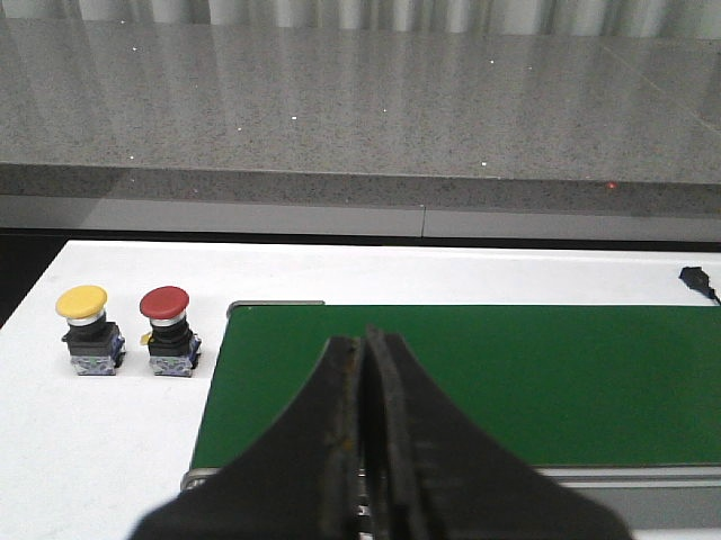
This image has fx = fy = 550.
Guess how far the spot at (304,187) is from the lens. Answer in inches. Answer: The spot at (304,187) sits about 23.9 inches away.
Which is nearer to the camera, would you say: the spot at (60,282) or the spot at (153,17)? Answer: The spot at (60,282) sits closer.
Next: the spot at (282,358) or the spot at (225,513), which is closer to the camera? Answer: That's the spot at (225,513).
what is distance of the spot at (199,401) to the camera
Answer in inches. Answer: Its depth is about 18.2 inches.
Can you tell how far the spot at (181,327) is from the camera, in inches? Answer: Depth: 18.2 inches.
